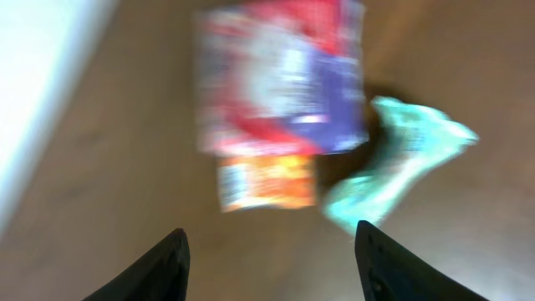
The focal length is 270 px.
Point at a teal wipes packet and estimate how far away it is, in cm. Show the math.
Location: (428, 139)
Opposite edges: (323, 207), (437, 110)
Size in the image = sqrt((437 - 323)^2 + (207 - 110)^2) = 150 px
Actual size ≈ 12.5 cm
Depth = focal length * actual size / size in the image = 270 * 12.5 / 150 = 22.5 cm
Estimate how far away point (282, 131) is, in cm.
20.7
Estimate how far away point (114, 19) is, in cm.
30.1
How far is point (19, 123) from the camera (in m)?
0.321
